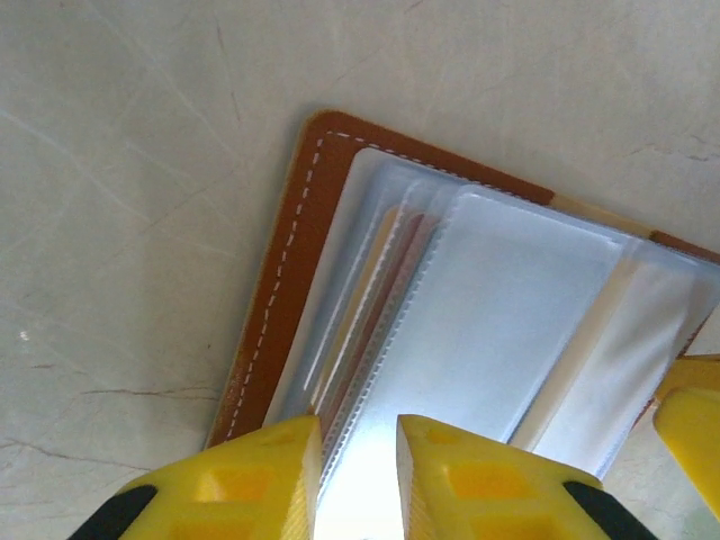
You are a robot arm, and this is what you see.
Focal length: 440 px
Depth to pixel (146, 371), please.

Around 3 in

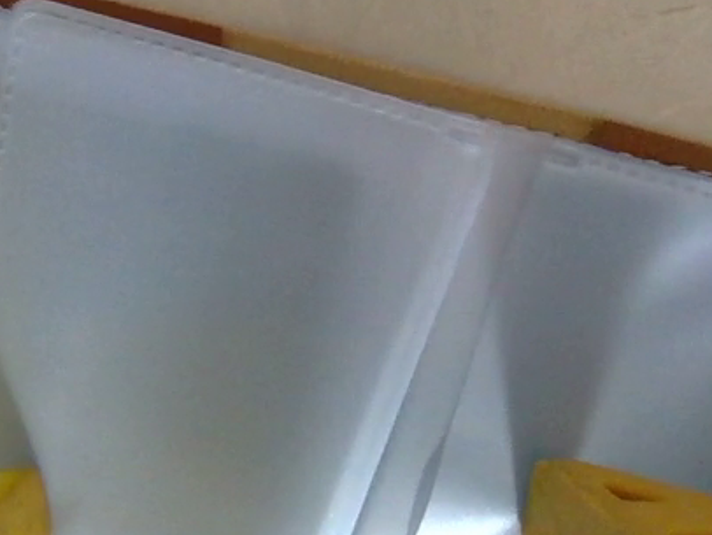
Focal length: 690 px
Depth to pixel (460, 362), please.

Around 3 in

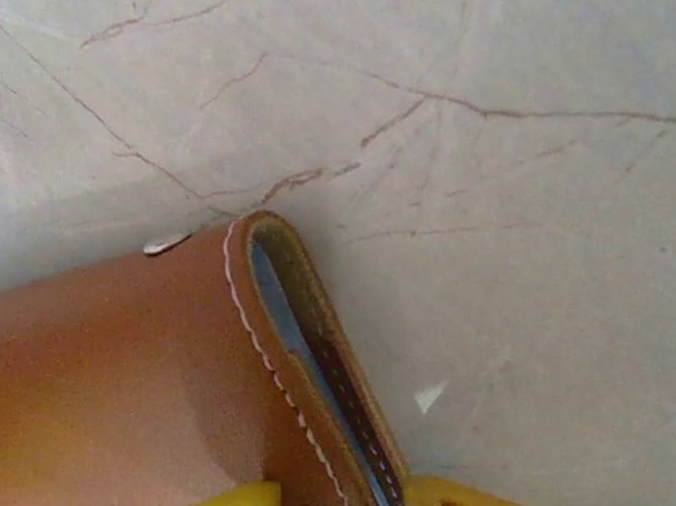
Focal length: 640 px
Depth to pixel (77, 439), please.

Around 4 in

